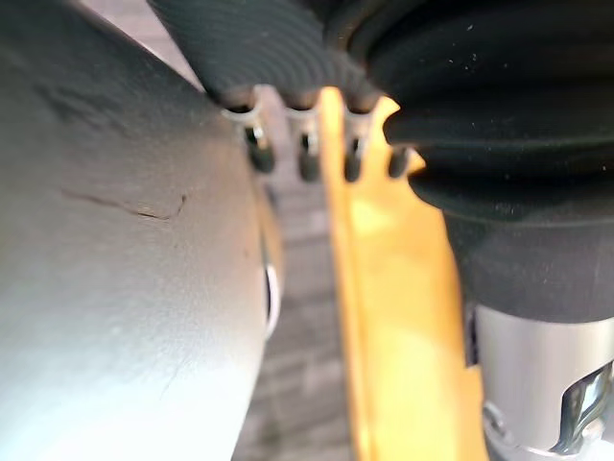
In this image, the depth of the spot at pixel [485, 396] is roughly 8 cm.
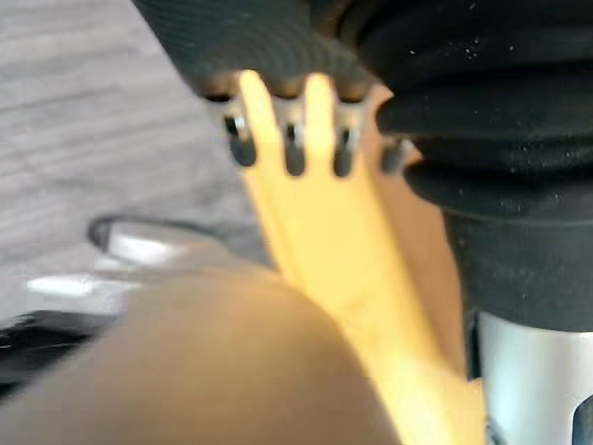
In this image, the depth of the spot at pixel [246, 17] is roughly 8 cm.
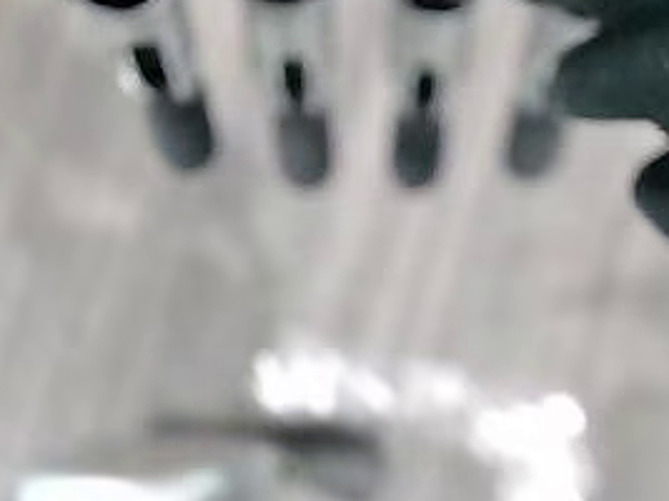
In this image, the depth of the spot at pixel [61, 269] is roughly 61 cm.
